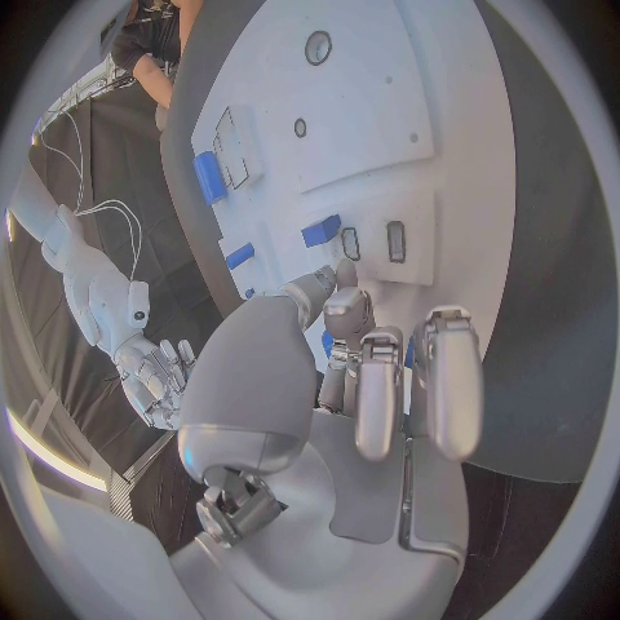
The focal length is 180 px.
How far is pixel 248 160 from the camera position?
147 mm

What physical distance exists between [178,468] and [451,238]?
4.010 ft

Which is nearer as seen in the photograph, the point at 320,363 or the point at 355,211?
the point at 355,211

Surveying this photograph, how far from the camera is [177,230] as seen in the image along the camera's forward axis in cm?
76.5

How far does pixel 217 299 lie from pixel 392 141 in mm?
625

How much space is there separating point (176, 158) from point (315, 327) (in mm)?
519

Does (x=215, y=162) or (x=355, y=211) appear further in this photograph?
(x=215, y=162)

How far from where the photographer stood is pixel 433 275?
0.342ft

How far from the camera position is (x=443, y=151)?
2.71 inches

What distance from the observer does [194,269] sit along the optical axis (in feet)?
2.85

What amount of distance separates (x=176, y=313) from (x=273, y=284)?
95.3 centimetres

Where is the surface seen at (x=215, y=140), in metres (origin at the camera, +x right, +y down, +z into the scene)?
(-0.123, -0.175, 0.160)

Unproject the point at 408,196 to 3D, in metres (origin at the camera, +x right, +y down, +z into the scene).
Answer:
(0.060, -0.058, 0.090)

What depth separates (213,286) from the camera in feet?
1.73

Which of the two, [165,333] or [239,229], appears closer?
[239,229]

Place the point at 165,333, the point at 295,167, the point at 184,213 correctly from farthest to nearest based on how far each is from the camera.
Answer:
the point at 165,333 → the point at 184,213 → the point at 295,167

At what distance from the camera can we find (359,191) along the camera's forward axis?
11.5 centimetres

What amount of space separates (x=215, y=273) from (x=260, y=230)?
338 mm

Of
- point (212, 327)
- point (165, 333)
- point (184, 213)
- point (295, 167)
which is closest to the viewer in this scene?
point (295, 167)

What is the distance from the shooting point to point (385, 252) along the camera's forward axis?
0.12m

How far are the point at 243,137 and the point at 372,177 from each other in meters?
0.14

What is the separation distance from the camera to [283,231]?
187mm

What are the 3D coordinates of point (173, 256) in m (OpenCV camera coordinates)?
(-0.773, -0.251, 0.779)
